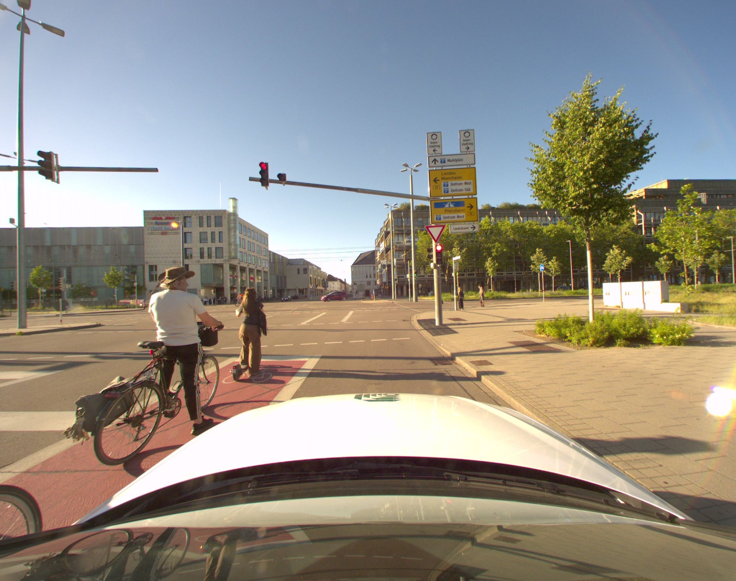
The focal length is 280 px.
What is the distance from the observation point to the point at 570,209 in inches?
283

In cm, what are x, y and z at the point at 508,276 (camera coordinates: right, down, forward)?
(3334, -305, 6797)

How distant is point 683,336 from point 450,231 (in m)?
7.14

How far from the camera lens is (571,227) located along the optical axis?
7.57 m

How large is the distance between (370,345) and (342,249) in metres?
27.8

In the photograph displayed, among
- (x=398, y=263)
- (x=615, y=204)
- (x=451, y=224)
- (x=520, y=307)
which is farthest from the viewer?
(x=398, y=263)

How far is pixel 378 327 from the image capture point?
10917 millimetres

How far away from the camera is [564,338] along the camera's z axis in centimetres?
689

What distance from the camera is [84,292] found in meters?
57.1

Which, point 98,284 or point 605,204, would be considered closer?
point 605,204

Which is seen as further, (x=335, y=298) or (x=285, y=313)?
(x=335, y=298)

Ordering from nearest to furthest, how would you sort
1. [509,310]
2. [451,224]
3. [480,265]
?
[451,224], [509,310], [480,265]

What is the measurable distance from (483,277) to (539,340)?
64.7 metres

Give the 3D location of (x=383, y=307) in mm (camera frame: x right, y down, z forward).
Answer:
(847, 1538, 23049)

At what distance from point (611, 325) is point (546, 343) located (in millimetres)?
1597

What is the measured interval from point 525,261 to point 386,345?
236ft

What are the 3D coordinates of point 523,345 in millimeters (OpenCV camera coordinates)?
(3585, 1346, 6561)

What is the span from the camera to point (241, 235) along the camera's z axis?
69361 millimetres

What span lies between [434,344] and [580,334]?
3367 millimetres

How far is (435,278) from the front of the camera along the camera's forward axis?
2615 inches

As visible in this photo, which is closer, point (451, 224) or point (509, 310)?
point (451, 224)

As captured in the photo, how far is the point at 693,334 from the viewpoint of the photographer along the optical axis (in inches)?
259

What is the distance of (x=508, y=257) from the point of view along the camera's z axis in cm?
5549
